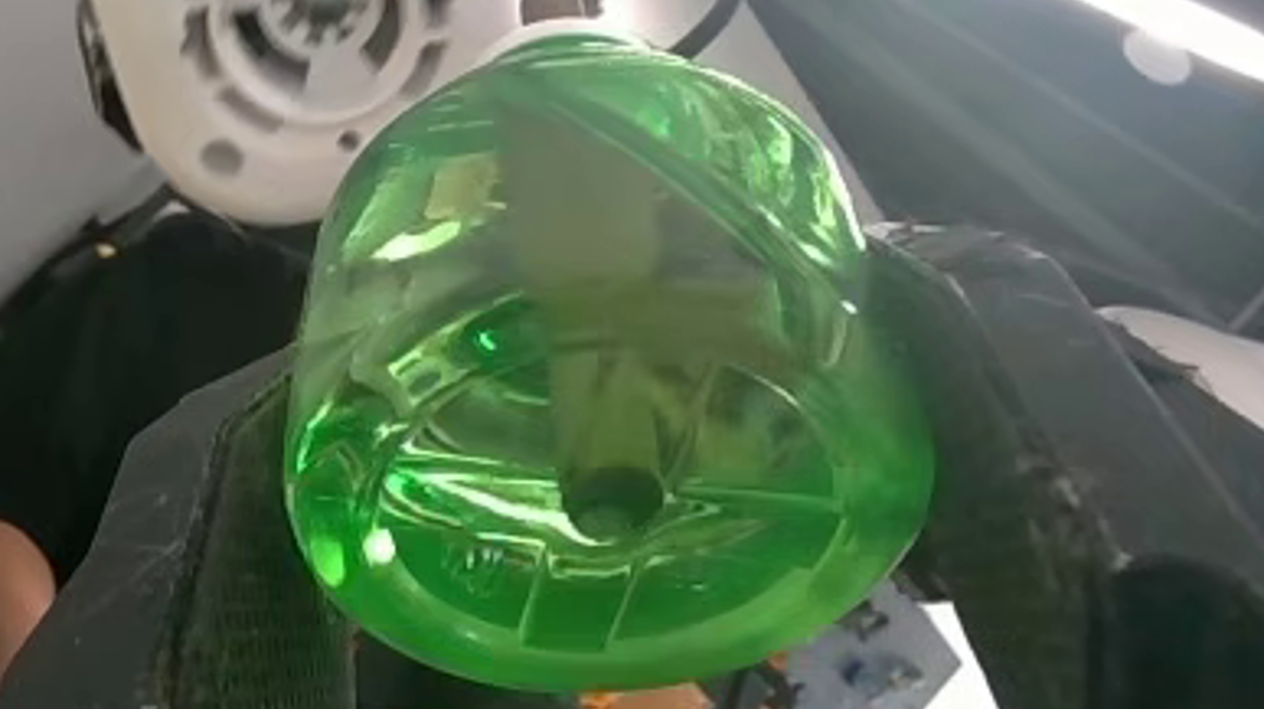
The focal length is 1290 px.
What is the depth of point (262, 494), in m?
0.09
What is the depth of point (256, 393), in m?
0.10
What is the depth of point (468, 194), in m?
0.10
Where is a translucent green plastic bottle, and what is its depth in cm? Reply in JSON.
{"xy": [612, 439], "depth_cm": 8.8}
